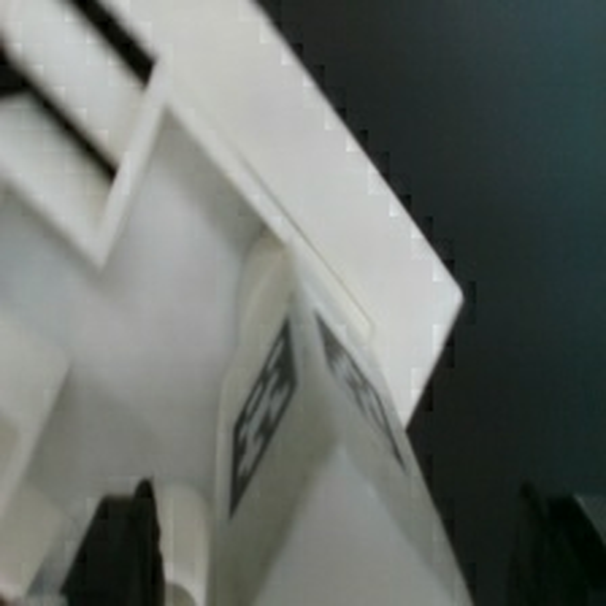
the surface at (331, 228) camera depth: 5 in
farther from viewpoint the surface at (182, 307) vs the tagged block at (312, 434): the surface at (182, 307)
point-to-point distance the tagged block at (312, 434)–the broad white slab at (163, 244): 4 in
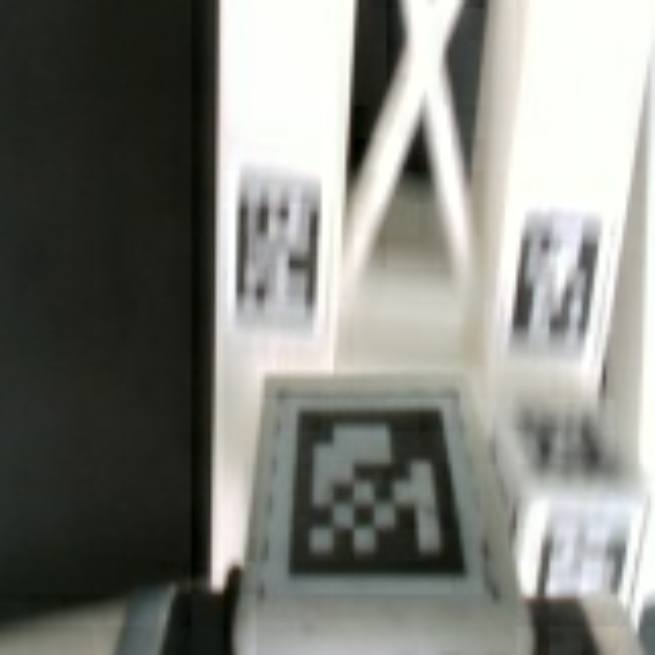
the chair at (518, 91) camera depth: 6 in
point-to-point distance the surface at (233, 246)–the chair at (518, 91): 3 in
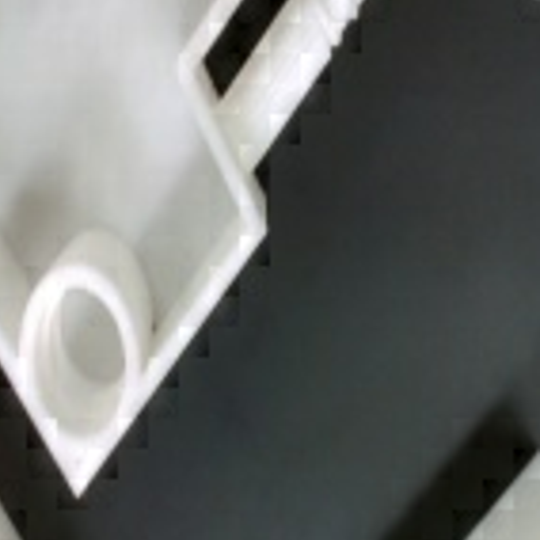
the ridged peg at (290, 24) camera depth: 7 in
point-to-point distance the surface at (427, 1)–the ridged peg at (290, 24): 2 in
